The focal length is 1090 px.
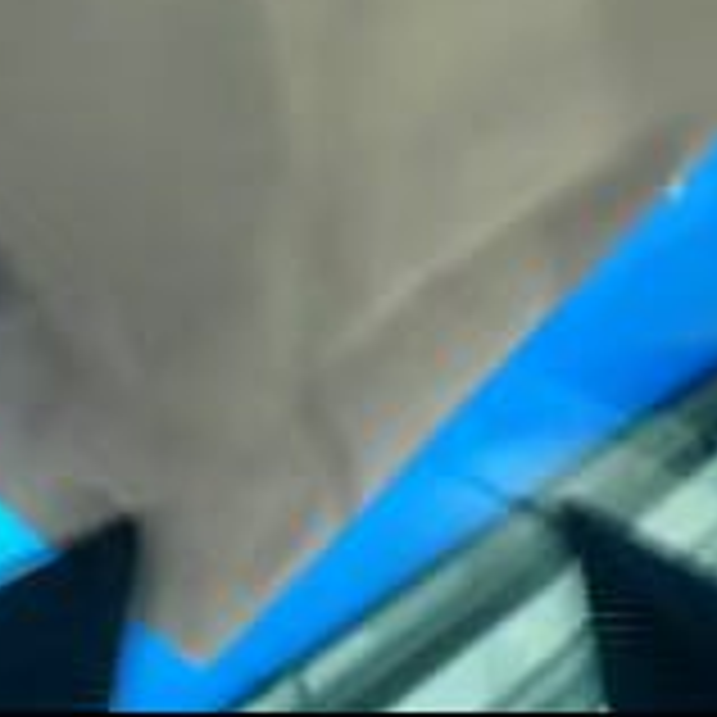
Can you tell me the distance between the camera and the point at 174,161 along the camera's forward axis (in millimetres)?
215

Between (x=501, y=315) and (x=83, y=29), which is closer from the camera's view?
(x=83, y=29)

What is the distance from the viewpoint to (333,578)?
28.0 cm

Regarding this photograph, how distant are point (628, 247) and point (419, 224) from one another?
7.8cm

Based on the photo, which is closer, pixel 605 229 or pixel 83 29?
pixel 83 29

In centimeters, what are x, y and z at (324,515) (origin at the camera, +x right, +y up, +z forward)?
(-0.8, -3.8, 26.3)

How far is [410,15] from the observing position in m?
0.237

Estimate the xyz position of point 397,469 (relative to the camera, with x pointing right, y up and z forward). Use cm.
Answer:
(1.0, -2.8, 27.5)

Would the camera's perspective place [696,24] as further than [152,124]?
Yes

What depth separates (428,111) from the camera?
0.812ft

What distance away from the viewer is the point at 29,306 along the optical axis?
0.677 feet

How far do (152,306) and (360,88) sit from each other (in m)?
0.065

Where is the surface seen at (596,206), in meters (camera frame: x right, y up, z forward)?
(0.063, 0.040, 0.288)

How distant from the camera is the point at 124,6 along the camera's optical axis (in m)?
0.200

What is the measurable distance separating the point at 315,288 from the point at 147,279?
41mm

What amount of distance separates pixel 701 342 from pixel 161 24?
20.3cm

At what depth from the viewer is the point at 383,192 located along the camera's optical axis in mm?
247

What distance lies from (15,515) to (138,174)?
0.072 m

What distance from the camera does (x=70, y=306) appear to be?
0.211m

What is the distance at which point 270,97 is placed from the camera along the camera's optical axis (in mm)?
223

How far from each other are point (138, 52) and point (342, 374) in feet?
0.289
